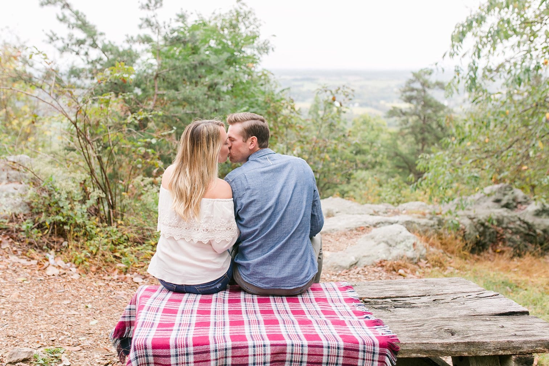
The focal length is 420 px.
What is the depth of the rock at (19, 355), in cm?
253.1
